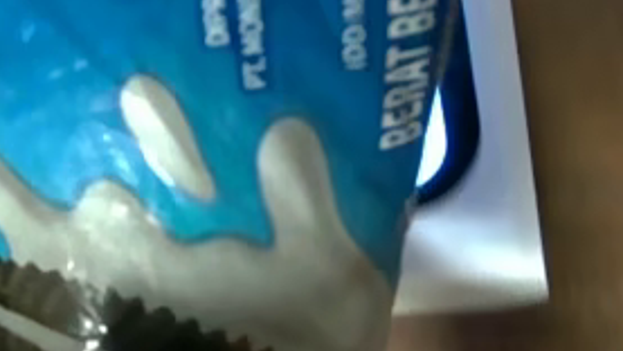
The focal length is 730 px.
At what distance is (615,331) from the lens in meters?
0.20

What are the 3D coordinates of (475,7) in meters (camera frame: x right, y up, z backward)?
(0.043, 0.045, -0.215)

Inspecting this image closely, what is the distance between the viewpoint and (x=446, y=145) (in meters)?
0.21

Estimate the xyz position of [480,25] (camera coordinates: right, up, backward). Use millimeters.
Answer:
(44, 40, -214)

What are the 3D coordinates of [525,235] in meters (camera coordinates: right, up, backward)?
(0.055, -0.016, -0.205)

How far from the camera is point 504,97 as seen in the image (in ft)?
0.69

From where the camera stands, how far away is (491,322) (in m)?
0.21

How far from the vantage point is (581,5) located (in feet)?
0.69

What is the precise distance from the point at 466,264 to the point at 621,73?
61 millimetres

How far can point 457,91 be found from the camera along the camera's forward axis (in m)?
0.21

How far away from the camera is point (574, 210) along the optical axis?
0.670 ft

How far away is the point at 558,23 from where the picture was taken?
0.691 feet

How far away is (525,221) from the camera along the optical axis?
20.6 cm

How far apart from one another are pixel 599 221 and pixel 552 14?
0.06 metres
